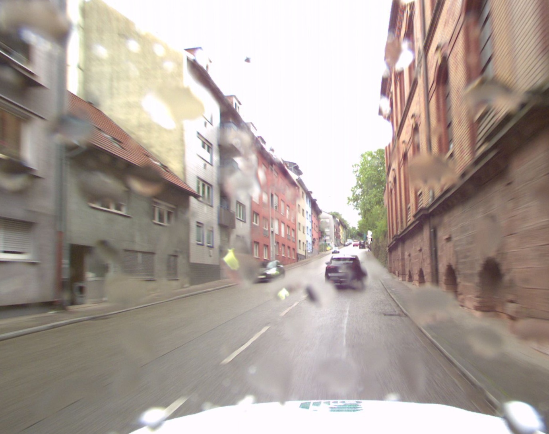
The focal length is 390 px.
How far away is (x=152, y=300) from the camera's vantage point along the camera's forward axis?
16297mm

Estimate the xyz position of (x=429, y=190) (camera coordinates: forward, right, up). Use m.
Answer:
(12.60, 5.27, 0.88)

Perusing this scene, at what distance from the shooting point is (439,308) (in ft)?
30.9

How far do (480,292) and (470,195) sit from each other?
2.20 m

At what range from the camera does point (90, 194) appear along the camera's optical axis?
15.3 metres

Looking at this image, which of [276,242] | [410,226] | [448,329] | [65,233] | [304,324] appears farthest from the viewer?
[276,242]

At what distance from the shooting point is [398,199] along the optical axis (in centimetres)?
2112

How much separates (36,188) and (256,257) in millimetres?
24043

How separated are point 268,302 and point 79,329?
5.47 meters

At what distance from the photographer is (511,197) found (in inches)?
224

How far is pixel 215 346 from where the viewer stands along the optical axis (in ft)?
22.1

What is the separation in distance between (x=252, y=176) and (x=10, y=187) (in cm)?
2458

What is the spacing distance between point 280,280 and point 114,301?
38.8ft

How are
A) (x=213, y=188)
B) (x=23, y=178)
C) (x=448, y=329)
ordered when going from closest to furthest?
(x=448, y=329) < (x=23, y=178) < (x=213, y=188)

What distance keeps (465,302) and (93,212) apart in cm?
1307

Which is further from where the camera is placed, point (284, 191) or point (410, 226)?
point (284, 191)

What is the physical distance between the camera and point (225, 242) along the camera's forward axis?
28.9 meters

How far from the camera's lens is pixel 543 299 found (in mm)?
4666

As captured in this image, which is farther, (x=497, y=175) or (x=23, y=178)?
(x=23, y=178)

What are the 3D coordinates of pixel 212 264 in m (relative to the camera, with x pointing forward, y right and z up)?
(25.76, -3.88, -3.11)

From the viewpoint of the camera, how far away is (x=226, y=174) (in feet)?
96.3

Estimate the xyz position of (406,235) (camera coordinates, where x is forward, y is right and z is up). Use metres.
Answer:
(18.64, 6.67, -0.93)

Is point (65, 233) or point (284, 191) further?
point (284, 191)
